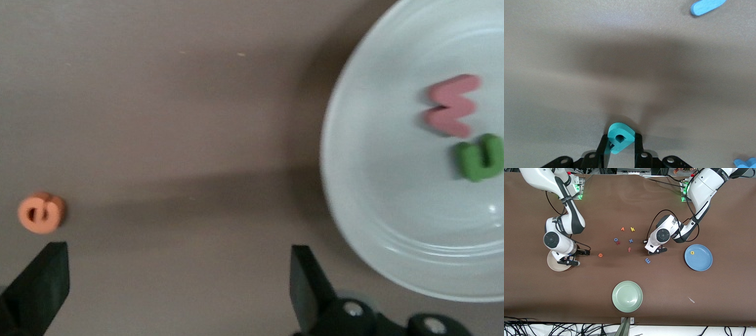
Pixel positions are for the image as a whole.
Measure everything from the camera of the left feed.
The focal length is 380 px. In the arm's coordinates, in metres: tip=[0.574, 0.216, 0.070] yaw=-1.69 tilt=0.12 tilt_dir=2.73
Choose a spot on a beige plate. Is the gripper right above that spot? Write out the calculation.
Beige plate: at (361, 202)
Spot straight below the gripper: (193, 184)
Error right in the image: about 0.102 m
Error up in the image: about -0.007 m
Image right, in the arm's axes = (cos(yaw), sin(yaw)) = (cos(-1.69), sin(-1.69)) = (-0.119, -0.993)
Image up, in the arm's axes = (-sin(yaw), cos(yaw)) = (0.993, -0.119)
Move = error right * image right + error up * image up = 0.102 * (-0.119, -0.993) + (-0.007) * (0.993, -0.119) = (-0.019, -0.100) m
Target = tip + move = (0.574, 0.216) + (-0.019, -0.100) = (0.555, 0.116) m
Length of the move = sqrt((-0.019)^2 + (-0.100)^2) = 0.102 m
Lined up (within 0.02 m)? 0.102 >= 0.02, so no
